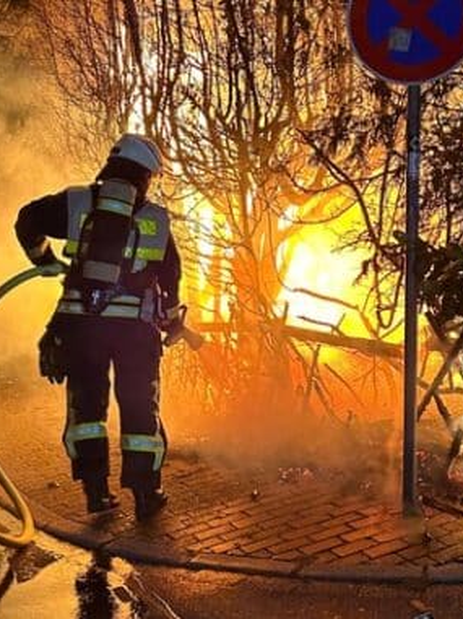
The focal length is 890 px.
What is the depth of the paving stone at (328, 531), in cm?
486.7
